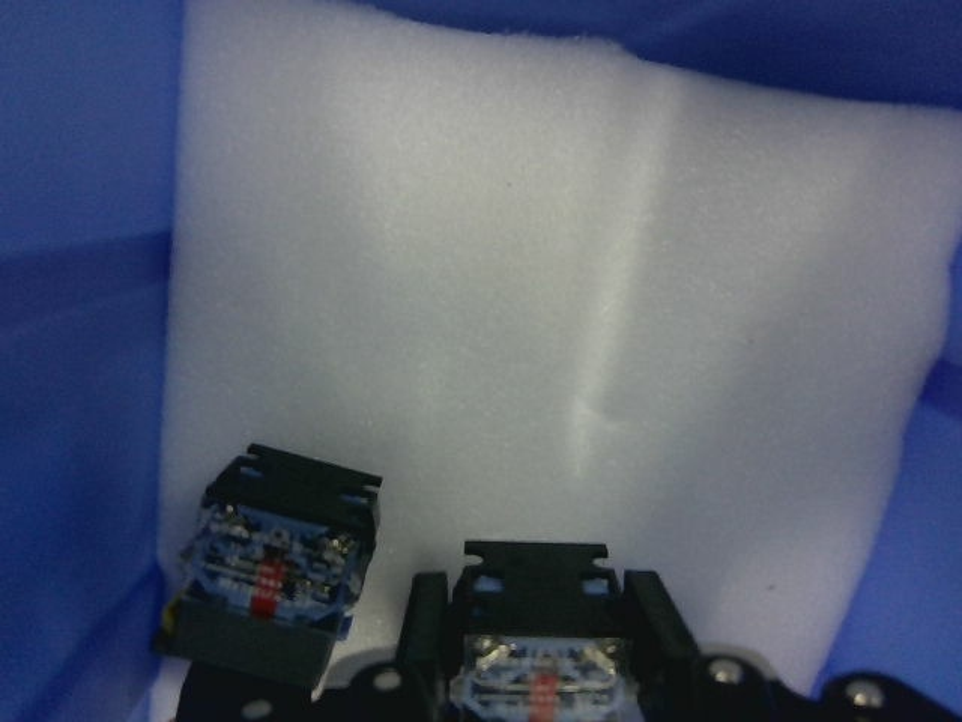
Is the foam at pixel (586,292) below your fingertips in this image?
no
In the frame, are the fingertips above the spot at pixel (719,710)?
yes
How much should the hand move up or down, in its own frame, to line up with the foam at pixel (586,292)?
up: 7.3 centimeters
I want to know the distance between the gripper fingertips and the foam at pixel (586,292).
~7.4 centimeters
